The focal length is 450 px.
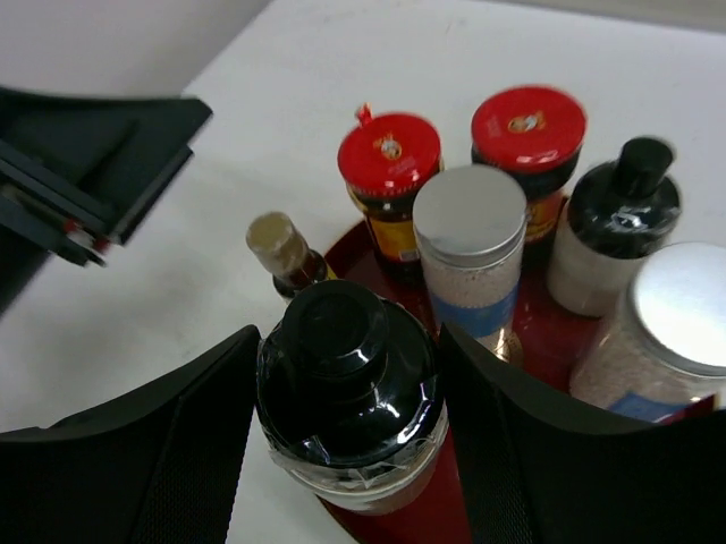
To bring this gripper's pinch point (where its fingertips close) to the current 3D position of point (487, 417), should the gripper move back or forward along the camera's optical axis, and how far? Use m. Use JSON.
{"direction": "back", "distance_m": 0.060}

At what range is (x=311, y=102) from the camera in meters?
0.530

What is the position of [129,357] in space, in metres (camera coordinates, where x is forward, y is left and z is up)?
(0.417, 0.221, -0.077)

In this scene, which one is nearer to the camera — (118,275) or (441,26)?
(118,275)

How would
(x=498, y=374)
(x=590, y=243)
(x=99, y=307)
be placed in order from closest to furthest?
(x=498, y=374)
(x=590, y=243)
(x=99, y=307)

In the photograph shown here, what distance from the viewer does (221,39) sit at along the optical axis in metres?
0.699

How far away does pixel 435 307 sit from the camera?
297mm

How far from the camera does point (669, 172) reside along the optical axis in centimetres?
38.1

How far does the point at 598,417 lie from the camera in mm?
70

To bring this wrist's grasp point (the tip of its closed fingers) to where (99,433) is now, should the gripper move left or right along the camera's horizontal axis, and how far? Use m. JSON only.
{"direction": "left", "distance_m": 0.034}

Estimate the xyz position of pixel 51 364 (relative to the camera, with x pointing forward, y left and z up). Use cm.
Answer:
(43.4, 30.9, -8.7)

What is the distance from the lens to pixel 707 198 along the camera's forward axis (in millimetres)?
362

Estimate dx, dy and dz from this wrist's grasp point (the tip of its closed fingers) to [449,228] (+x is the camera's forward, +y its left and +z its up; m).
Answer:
(0.075, -0.047, 0.043)

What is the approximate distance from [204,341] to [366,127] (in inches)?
9.65

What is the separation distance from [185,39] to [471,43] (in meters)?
0.419

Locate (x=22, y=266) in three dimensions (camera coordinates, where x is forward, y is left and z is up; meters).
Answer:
(0.213, 0.166, 0.004)

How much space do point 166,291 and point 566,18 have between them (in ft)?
1.738

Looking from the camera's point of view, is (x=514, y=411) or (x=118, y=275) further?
(x=118, y=275)

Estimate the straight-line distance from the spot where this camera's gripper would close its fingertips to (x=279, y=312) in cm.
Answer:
26.5

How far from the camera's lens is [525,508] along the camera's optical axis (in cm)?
6.8

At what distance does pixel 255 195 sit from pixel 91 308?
0.206 metres

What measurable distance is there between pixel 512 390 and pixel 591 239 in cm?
20.9

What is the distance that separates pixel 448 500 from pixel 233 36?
72.6 cm

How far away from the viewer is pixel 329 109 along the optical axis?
51.7 cm

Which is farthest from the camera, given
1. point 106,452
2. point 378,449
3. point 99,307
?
point 99,307

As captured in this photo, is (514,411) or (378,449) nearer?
(514,411)

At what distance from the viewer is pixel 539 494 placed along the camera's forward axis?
6.3cm
